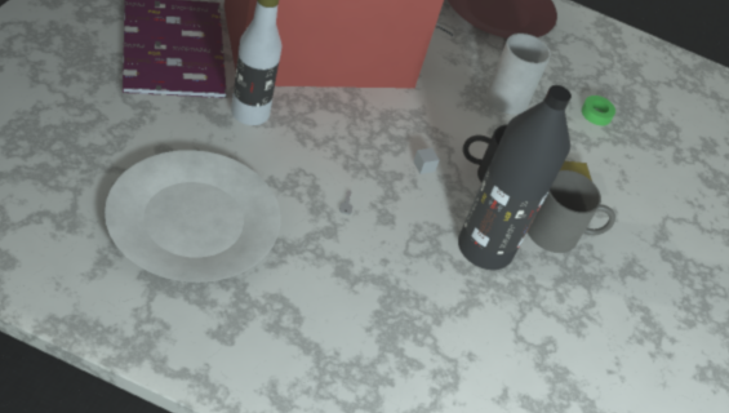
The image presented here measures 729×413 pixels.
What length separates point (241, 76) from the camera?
54.13 inches

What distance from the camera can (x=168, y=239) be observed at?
126.0 centimetres

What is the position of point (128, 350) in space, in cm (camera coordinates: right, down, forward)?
(-28.7, 17.5, 114.5)

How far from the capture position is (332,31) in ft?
4.732

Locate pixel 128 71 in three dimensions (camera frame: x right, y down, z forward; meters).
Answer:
(-0.363, -0.208, 1.446)

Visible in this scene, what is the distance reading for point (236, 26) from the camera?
1.484 metres

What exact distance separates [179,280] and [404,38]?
1.798 ft

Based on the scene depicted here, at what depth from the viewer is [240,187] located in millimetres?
1338

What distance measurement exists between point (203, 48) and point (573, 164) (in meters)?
0.631

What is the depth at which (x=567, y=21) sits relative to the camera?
180.3 cm

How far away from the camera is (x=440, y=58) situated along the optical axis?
1.643 meters

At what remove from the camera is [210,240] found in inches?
50.12

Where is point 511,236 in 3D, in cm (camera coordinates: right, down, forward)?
(20.6, 4.2, 128.9)

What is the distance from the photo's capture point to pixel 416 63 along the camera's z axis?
5.024 feet
